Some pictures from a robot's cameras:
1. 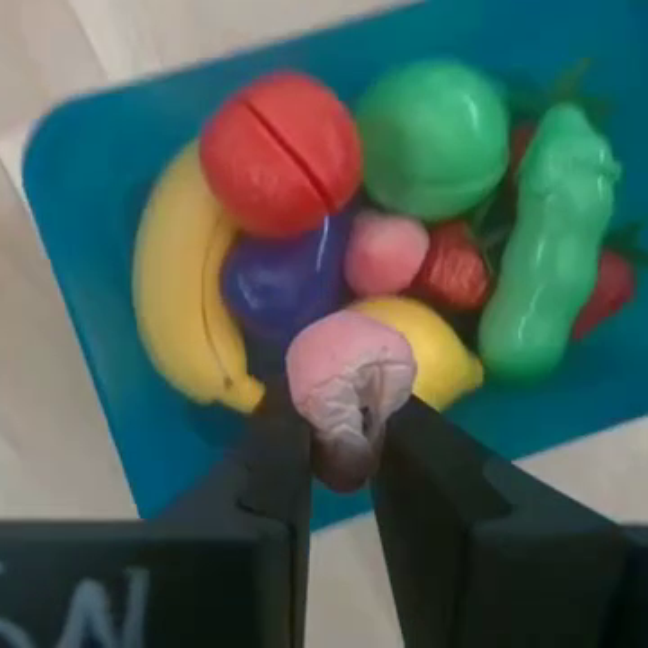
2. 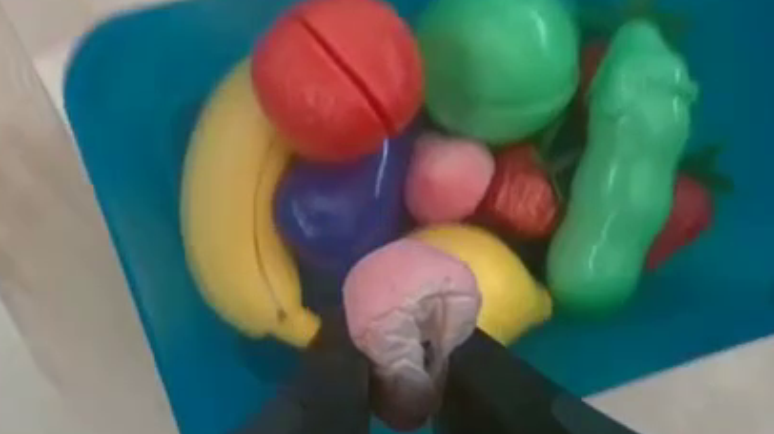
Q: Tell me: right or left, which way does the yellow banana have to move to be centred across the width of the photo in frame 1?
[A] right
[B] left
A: A
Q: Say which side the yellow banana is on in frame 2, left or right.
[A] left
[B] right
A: A
